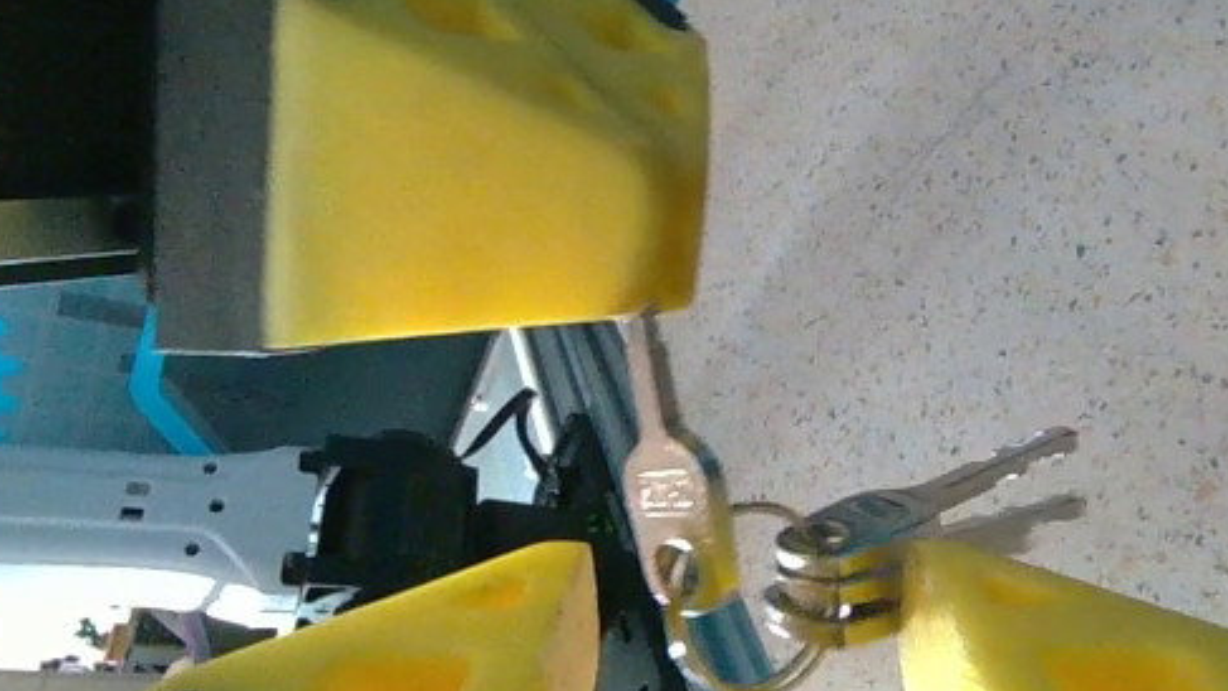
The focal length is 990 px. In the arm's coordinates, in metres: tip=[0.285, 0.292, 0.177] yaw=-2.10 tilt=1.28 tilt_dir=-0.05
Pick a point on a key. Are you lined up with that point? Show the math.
Key: at (682, 540)
Going straight down, the gripper lands at: (806, 598)
Error right in the image ≈ -0.010 m
Error up in the image ≈ 0.007 m
Image right, in the arm's axes = (cos(yaw), sin(yaw)) = (cos(-2.10), sin(-2.10)) = (-0.505, -0.863)
Image up, in the arm's axes = (-sin(yaw), cos(yaw)) = (0.863, -0.505)
Move = error right × image right + error up × image up = -0.010 × (-0.505, -0.863) + 0.007 × (0.863, -0.505) = (0.011, 0.005) m
New position = tip + move = (0.285, 0.292) + (0.011, 0.005) = (0.296, 0.297) m
Length of the move = √(0.011² + 0.005²) = 0.012 m
Lined up (within 0.02 m)? 0.012 < 0.02, so yes
